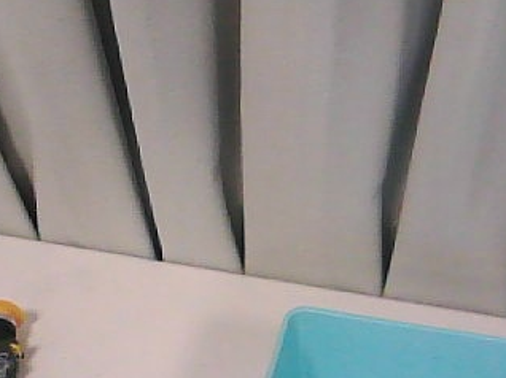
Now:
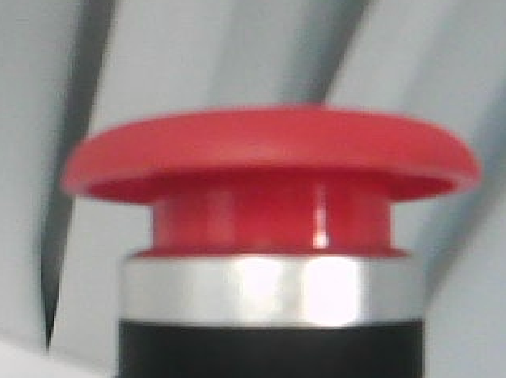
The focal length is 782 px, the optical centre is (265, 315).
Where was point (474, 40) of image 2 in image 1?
out of view
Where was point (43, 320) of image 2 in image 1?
[235, 246]
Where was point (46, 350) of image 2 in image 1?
[242, 272]
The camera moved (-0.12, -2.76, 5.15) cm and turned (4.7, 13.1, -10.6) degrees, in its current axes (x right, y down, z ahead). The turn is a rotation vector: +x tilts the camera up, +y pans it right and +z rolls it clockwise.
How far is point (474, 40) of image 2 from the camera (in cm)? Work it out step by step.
Same point in image 1: out of view, so can't triangulate
Depth ≈ 39.4 cm
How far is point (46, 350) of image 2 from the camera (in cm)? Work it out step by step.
Same point in image 1: (242, 272)
Lens distortion: small
With the camera's turn undone = (242, 272) rotated by (-4.7, -13.1, 10.6) degrees = (62, 315)
Parallax in y = 315 − 350 = -35 px
Pixels from centre = 315 − 315 = 0 px
Depth = (focal length × move down − pixels from centre × move ahead) ÷ parallax = (782 × (-2.76) − 0 × 5.15) ÷ (-35) = (-2158.32 − 0) ÷ (-35) = -2158.32 ÷ (-35) = 61.7 cm
